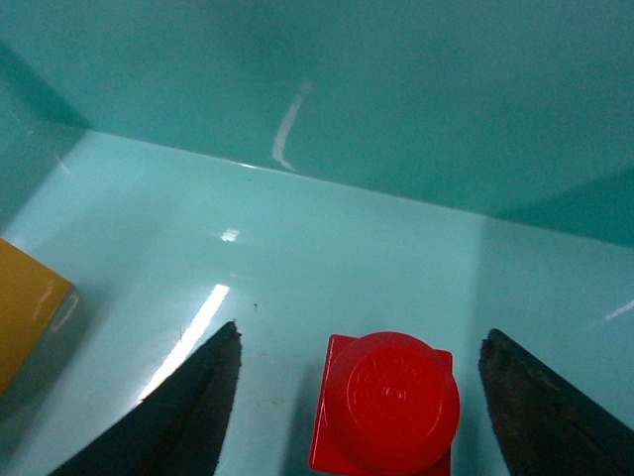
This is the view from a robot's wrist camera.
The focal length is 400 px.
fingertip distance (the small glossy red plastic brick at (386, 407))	1 inch
